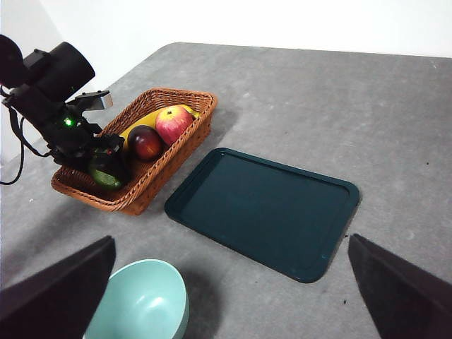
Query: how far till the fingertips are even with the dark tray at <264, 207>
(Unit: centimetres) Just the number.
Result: 31.4
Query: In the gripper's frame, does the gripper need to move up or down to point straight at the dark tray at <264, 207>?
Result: down
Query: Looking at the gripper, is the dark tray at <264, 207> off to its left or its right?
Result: right
